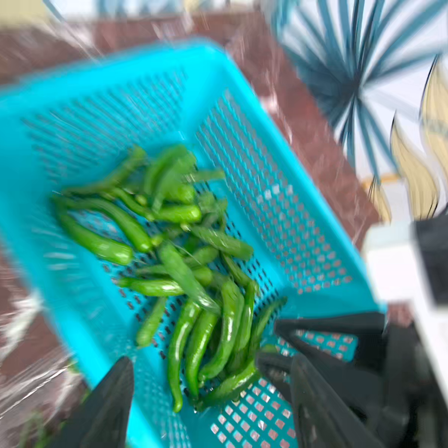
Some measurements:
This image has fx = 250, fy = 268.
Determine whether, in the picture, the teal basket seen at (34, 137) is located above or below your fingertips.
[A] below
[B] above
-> B
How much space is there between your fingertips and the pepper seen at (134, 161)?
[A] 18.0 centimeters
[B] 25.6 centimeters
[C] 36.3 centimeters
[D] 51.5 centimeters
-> B
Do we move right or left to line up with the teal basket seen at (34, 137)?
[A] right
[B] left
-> B
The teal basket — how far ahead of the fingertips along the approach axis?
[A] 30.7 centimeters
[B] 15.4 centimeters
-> B
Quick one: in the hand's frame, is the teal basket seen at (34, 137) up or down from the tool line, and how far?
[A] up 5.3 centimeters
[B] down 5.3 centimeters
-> A
